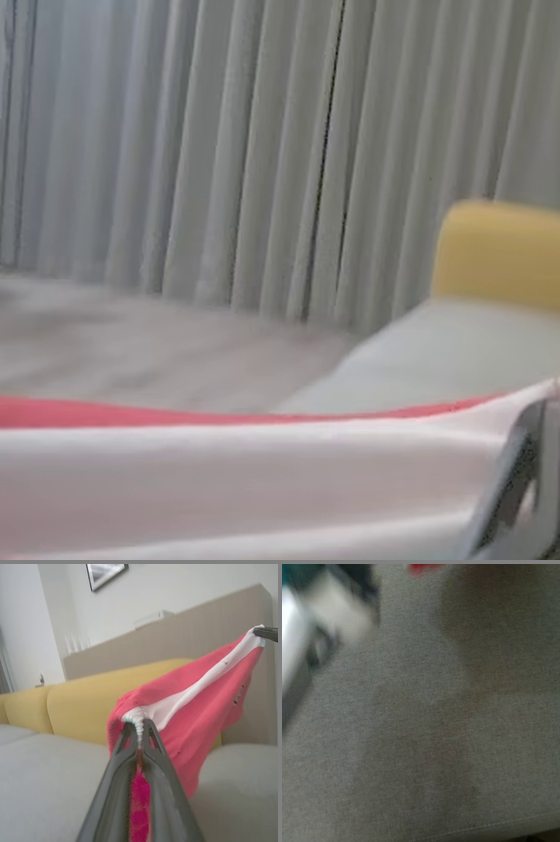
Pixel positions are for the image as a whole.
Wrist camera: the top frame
dist pixel (125, 116) to pixel (410, 209)?
A: 128 cm
B: 186 cm
C: 88 cm
A
need distance pixel (261, 290) to pixel (49, 72)
A: 127 cm
B: 72 cm
A
How far does pixel (447, 194) sit from pixel (183, 212)?
A: 81 cm
B: 116 cm
B
How far away from the viewer does pixel (125, 116) sit?
A: 403 cm
B: 233 cm
C: 1206 cm
D: 697 cm
A
distance camera pixel (249, 209)
A: 246 cm
B: 390 cm
B
How far off is pixel (447, 194) from whoever took this picture?
A: 362 cm
B: 257 cm
A
What's the distance from my viewpoint to pixel (183, 212)?
A: 399 cm
B: 240 cm
C: 144 cm
D: 663 cm
A
